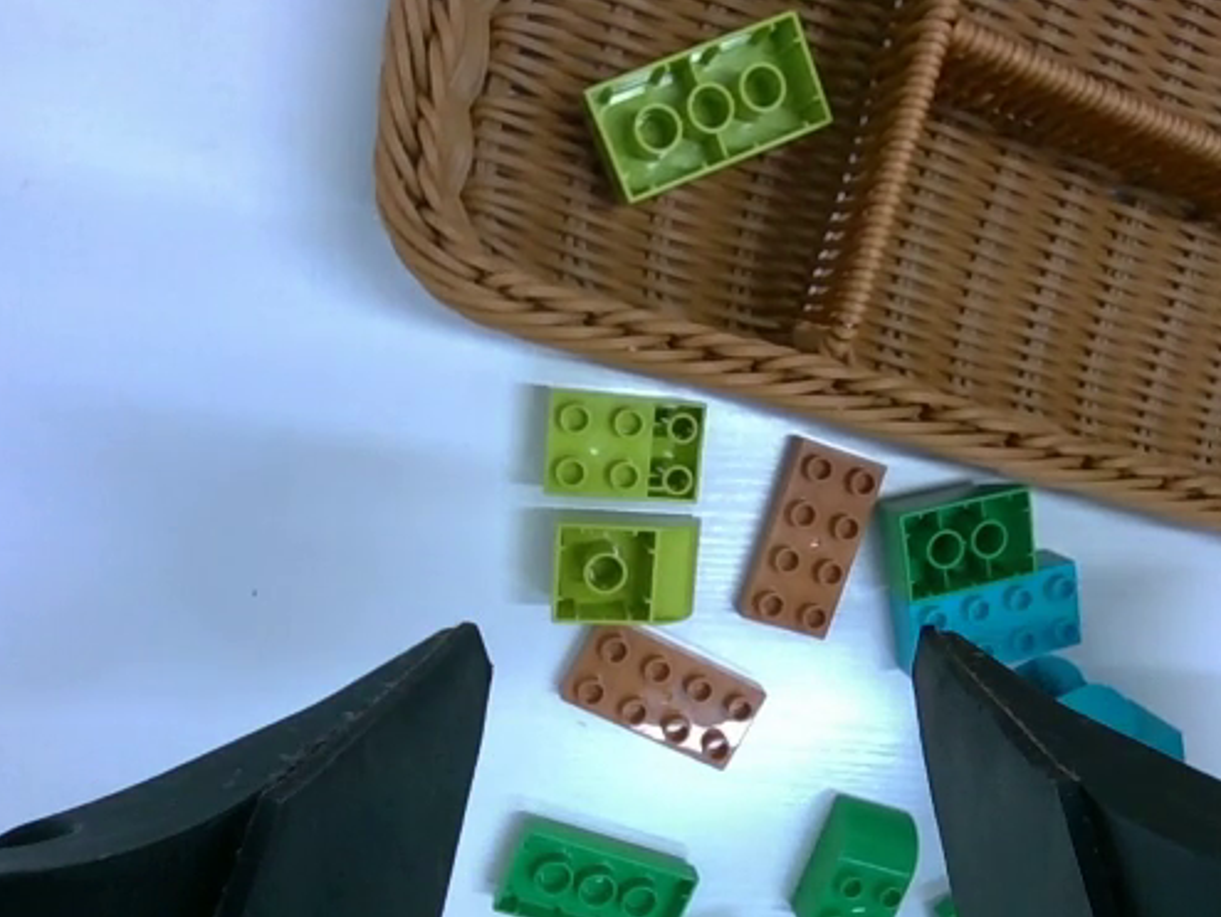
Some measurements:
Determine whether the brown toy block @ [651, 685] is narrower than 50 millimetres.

yes

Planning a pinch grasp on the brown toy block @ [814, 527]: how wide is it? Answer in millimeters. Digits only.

33

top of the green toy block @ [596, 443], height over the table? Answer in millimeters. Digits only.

21

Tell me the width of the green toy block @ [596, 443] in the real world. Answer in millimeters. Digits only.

30

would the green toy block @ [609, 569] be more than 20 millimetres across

yes

